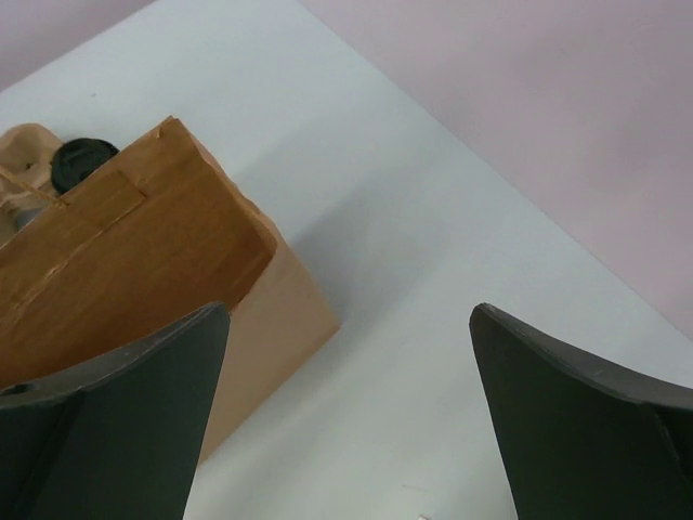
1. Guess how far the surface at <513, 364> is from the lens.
11.1 centimeters.
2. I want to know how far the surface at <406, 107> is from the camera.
68.0 centimeters.
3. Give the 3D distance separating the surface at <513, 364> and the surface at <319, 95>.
64.7 centimeters.
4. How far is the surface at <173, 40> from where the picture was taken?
71.9 centimeters.
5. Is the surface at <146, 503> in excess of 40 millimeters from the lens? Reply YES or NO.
YES.
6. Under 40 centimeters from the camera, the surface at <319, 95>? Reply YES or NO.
NO.
